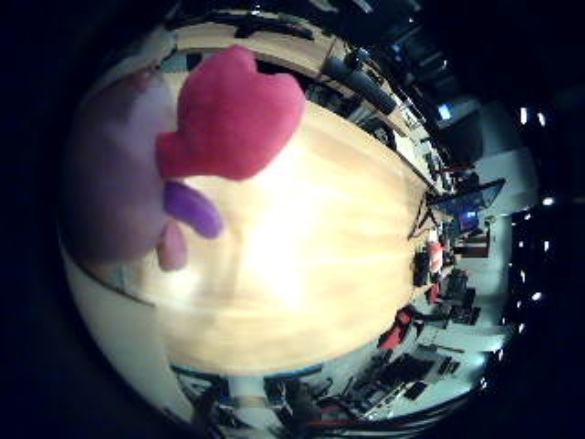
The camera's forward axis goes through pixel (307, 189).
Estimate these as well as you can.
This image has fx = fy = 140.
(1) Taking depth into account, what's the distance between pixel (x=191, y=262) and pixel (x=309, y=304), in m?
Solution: 0.254 m
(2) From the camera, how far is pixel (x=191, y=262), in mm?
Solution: 181 mm
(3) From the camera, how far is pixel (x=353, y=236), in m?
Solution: 0.334 m
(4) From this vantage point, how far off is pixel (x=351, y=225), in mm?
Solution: 337 mm
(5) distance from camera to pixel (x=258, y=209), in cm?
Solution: 24.8 cm
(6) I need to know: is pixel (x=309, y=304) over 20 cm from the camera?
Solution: yes
